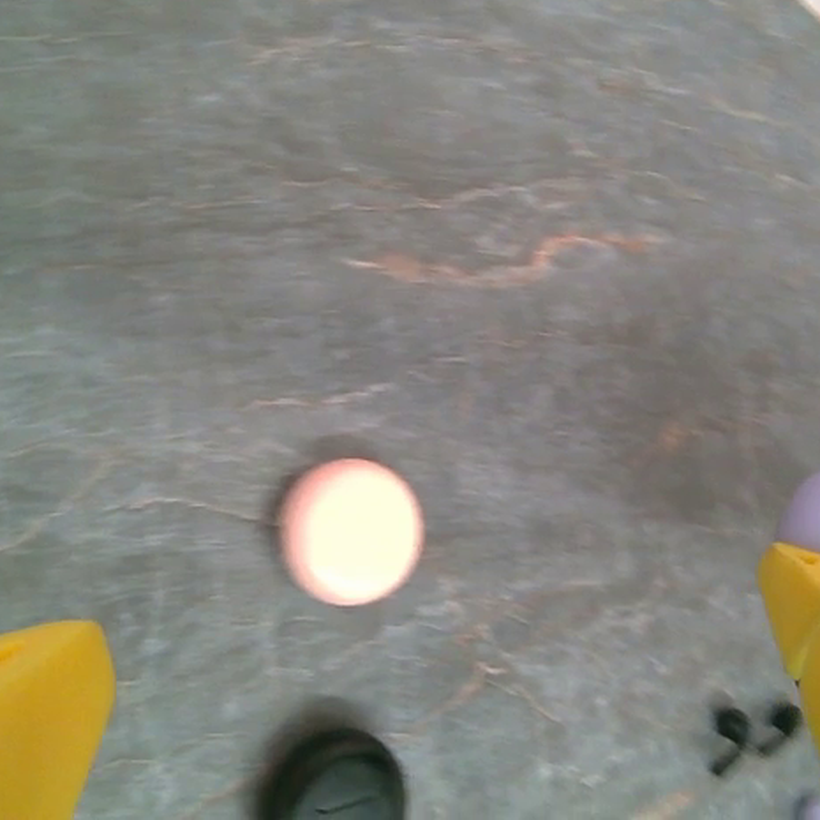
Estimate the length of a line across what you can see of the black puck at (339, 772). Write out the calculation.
Physical span ≈ 4.3 cm
Edge pixels: (270, 772), (401, 772)
Span in pixels = 401 - 270 = 131 px
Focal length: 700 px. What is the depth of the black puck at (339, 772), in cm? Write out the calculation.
Depth = focal length · physical span / span in pixels = 700 · 4.3 / 131 = 23.0 cm
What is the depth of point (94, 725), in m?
0.095
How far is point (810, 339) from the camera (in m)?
0.430
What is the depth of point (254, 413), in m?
0.240
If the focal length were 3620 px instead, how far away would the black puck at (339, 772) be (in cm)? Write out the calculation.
Depth = focal length · physical span / span in pixels = 3620 · 4.3 / 131 = 118.8 cm
